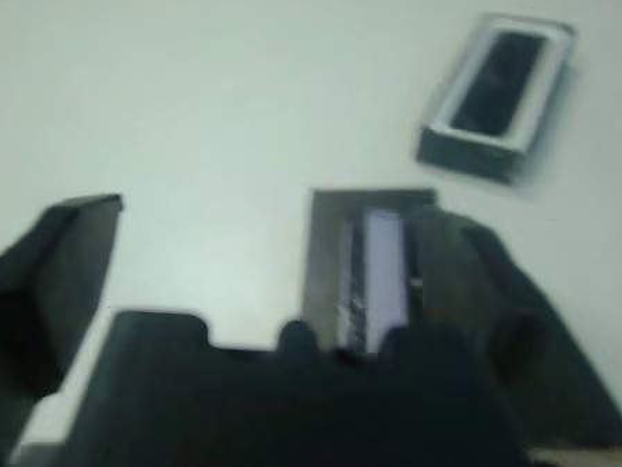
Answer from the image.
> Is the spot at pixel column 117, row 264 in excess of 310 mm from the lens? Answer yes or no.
no
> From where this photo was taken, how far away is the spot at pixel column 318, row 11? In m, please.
0.335 m
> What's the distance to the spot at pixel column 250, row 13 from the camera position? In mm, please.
349 mm
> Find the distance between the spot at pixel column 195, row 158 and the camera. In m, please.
0.254 m
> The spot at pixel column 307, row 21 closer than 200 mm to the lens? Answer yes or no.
no
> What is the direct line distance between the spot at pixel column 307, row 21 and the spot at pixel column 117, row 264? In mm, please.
239 mm
